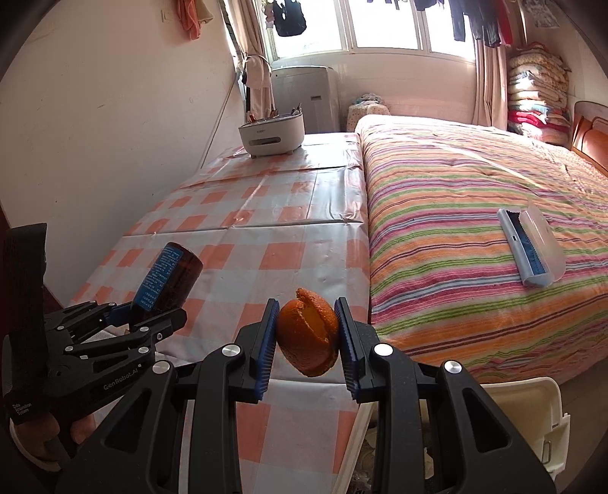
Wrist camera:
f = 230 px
Guess how far pixel (303, 398) is from the lens.
Answer: ~168 mm
Determine whether pixel (311, 48) is positioned at a distance of less than 3200 mm from the camera.
Answer: yes
What's the 3D distance pixel (311, 48) to pixel (158, 153)?
Answer: ~2175 mm
Depth to pixel (351, 85), please.
Answer: ~1979 mm
How far is pixel (200, 110) from me, looking through this camera?
Answer: ~958 mm
Pixel (158, 153) vs pixel (405, 418): is the first one farther from the camera?
Answer: yes
How much is the distance from pixel (405, 418) to pixel (437, 166)?
Answer: ~590 mm
